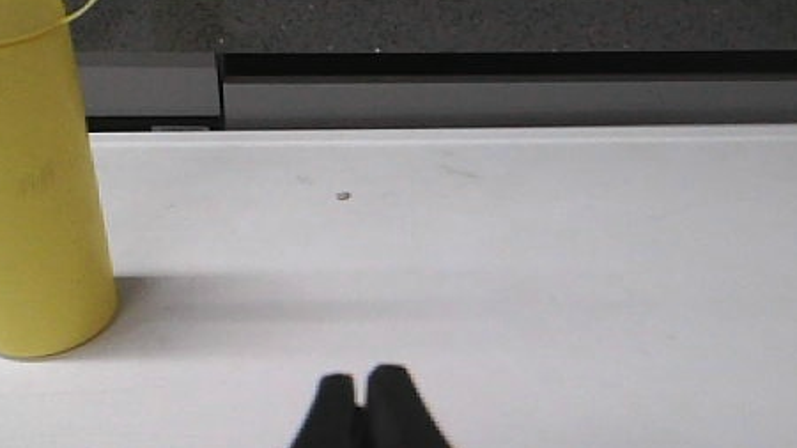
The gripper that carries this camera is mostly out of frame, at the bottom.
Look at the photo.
Looking at the image, is the bottle at (x=4, y=147) situated on the gripper's left or right?
=> left
Teleop check — nudging the hand 110 millimeters forward, would it still be short of the bottle at (x=4, y=147)? Write 1 for yes and 0 for no.
=> 1
